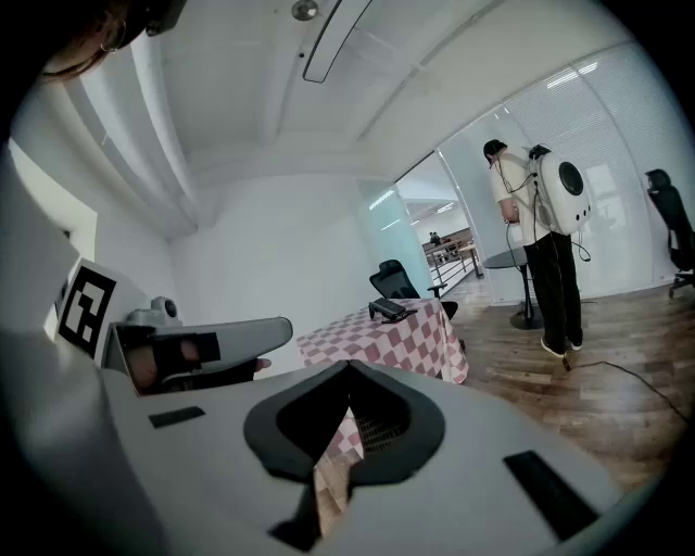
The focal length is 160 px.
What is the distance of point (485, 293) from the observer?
231.6 cm

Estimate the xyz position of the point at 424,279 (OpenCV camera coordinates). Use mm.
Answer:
(1222, 42, 2555)

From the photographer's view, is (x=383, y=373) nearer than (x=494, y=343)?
Yes

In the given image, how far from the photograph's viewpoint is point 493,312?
5.624 feet

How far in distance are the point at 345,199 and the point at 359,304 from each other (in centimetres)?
143.0

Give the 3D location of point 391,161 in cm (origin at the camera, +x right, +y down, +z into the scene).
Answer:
(71.3, -197.3, 241.0)

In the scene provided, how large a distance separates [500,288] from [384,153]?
278.3cm

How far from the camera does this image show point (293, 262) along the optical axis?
1694 millimetres

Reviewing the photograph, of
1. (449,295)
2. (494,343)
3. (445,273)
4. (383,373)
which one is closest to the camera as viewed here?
(383,373)

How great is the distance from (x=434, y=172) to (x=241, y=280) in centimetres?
303.6

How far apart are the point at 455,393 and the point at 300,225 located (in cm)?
194.4

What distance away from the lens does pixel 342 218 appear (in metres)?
2.06

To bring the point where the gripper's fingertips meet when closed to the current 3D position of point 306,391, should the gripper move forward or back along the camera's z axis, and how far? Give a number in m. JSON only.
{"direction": "back", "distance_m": 0.044}

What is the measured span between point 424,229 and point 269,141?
126.37 inches

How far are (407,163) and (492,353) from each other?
2.74 meters

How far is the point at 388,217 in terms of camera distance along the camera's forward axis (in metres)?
2.43

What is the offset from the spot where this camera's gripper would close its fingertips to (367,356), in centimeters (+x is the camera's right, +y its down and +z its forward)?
(8.6, 29.8, 57.1)

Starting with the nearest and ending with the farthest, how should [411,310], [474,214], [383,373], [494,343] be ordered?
[383,373] < [411,310] < [494,343] < [474,214]

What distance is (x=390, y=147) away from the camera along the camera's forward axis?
2.30 m

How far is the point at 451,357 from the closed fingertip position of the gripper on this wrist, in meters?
1.11

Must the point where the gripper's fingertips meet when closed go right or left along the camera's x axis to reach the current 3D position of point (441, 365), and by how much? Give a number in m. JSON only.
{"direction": "right", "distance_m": 0.578}

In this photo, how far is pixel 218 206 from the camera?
1.39 m

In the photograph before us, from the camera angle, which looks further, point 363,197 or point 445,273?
point 445,273

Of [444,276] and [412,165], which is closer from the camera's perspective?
[412,165]

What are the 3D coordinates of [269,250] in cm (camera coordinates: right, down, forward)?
(-82.7, -27.8, 159.4)

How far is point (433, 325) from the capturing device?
86.6 centimetres

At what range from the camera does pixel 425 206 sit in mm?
3088
